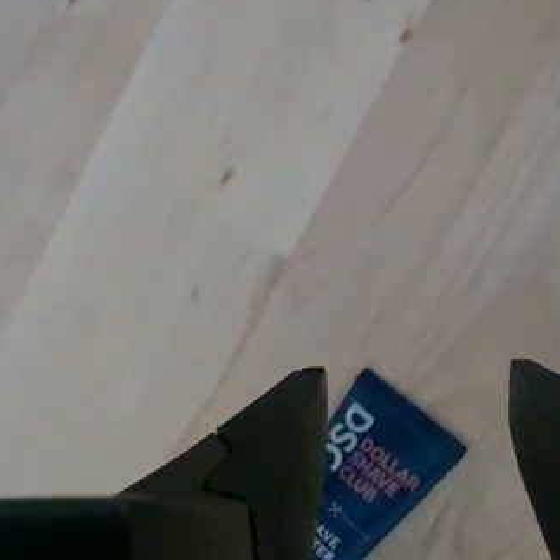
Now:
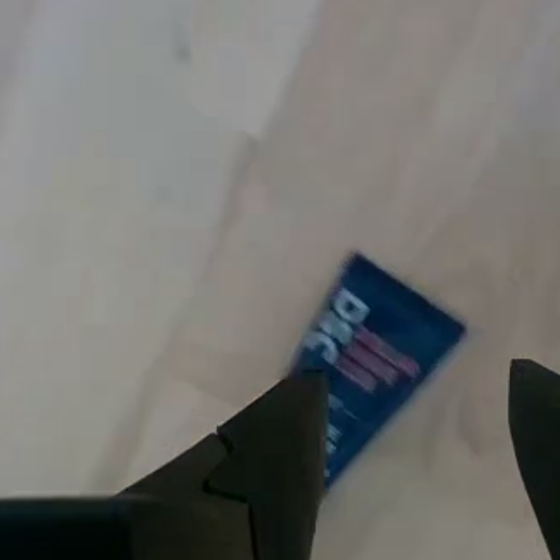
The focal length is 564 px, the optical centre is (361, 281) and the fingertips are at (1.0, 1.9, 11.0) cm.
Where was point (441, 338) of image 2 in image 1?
[441, 455]
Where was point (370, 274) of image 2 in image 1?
[378, 389]
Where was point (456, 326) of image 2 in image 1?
[457, 445]
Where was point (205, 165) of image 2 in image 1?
[235, 276]
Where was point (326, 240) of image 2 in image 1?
[342, 350]
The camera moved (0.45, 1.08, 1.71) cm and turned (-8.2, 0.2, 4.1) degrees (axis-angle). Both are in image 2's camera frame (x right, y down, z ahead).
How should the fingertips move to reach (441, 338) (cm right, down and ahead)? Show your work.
Same point in image 1: (441, 455)
Lens distortion: small
Without the rotation = (441, 455) rotated by (8.2, -0.2, -4.1) degrees = (445, 364)
Disparity in y = 364 − 338 = 26 px
Pixels from centre = 364 − 281 = 83 px
Depth = (focal length × move down − pixels from centre × move ahead) ÷ disparity = (564 × 1.08 − 83 × 1.71) ÷ 26 = (609.12 − 141.93) ÷ 26 = 467.19 ÷ 26 = 18.0 cm
Right of the camera = (x − centre x) × depth ÷ focal length = (441 − 361) × 18.0 ÷ 564 = 2.6 cm
Down from the camera = (y − centre y) × depth ÷ focal length = (338 − 281) × 18.0 ÷ 564 = 1.8 cm
From the fingertips = (right, down, depth) − fingertips = (2.6, 1.8, 18.0) − (1.0, 1.9, 11.0) = (1.6, -0.1, 7.0) cm
Between the fingers? no
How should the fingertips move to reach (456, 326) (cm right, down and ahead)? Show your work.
Same point in image 1: (457, 445)
Lens distortion: small
Without the rotation = (457, 445) rotated by (8.2, -0.2, -4.1) degrees = (460, 353)
Disparity in y = 353 − 326 = 27 px
Pixels from centre = 353 − 281 = 72 px
Depth = (focal length × move down − pixels from centre × move ahead) ÷ disparity = (564 × 1.08 − 72 × 1.71) ÷ 27 = (609.12 − 123.12) ÷ 27 = 486 ÷ 27 = 18.0 cm
Right of the camera = (x − centre x) × depth ÷ focal length = (456 − 361) × 18.0 ÷ 564 = 3.0 cm
Down from the camera = (y − centre y) × depth ÷ focal length = (326 − 281) × 18.0 ÷ 564 = 1.4 cm
From the fingertips = (right, down, depth) − fingertips = (3.0, 1.4, 18.0) − (1.0, 1.9, 11.0) = (2.0, -0.5, 7.0) cm
Between the fingers? no
